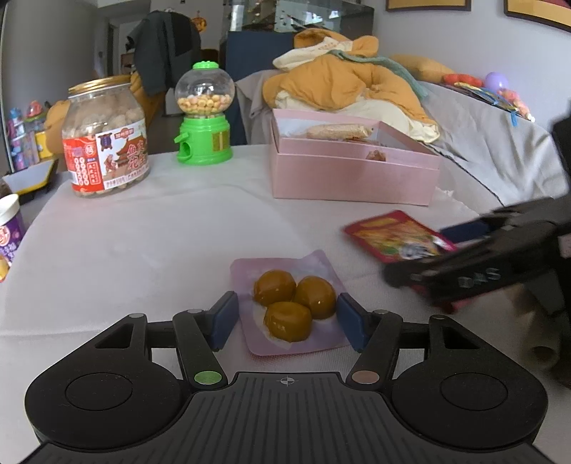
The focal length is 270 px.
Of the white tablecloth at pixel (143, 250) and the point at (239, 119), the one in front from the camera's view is the white tablecloth at pixel (143, 250).
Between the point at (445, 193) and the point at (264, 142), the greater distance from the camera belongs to the point at (264, 142).
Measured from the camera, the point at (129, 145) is 0.263 m away.
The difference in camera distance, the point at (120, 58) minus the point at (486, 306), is 3.303 m.
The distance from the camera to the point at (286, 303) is 0.148 m.
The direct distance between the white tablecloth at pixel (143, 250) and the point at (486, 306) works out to 0.288 m.
